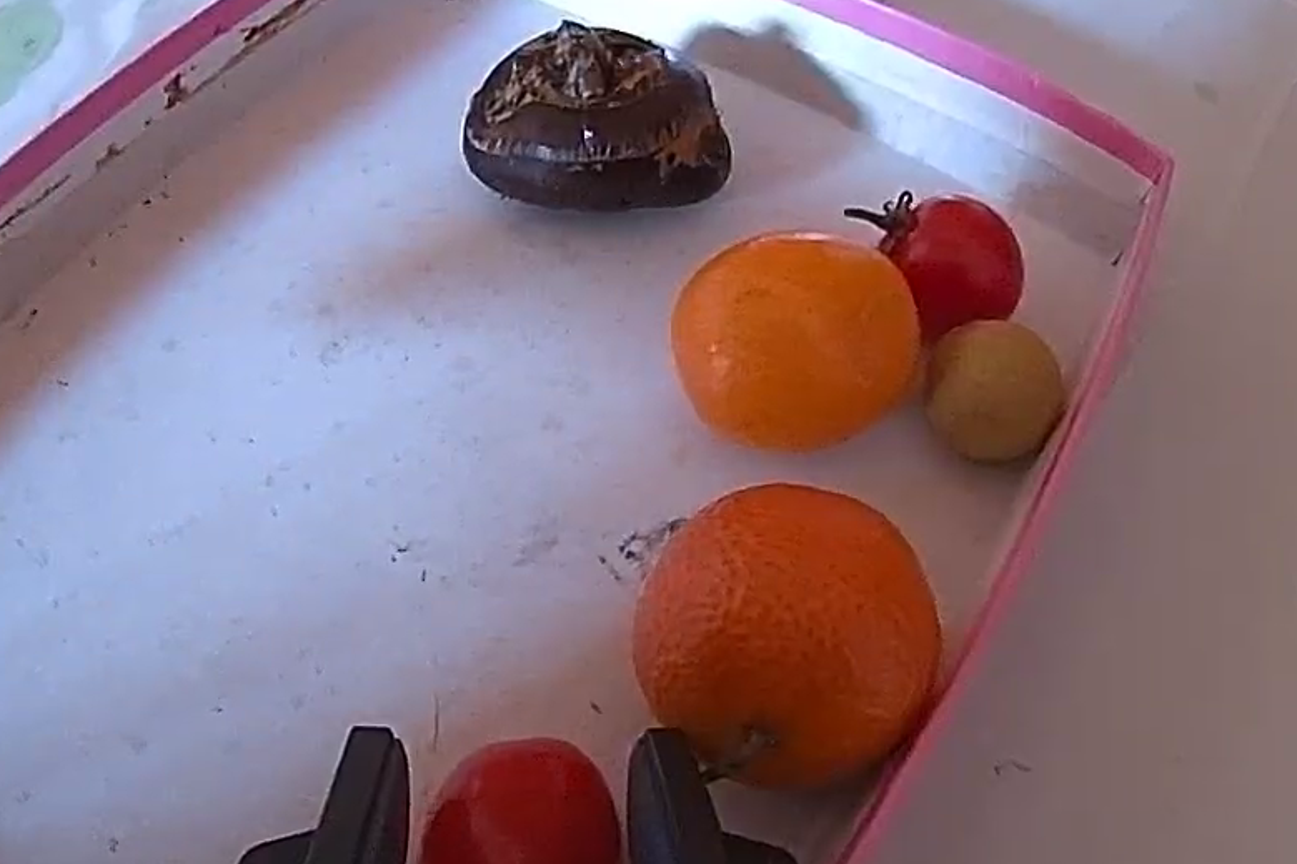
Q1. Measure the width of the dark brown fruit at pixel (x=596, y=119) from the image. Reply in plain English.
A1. 4.8 centimetres, roughly.

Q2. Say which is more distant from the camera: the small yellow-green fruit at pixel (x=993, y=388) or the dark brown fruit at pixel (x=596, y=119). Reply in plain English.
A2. Probably the dark brown fruit.

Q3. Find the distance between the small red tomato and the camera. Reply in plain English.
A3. It's about 15.8 centimetres away.

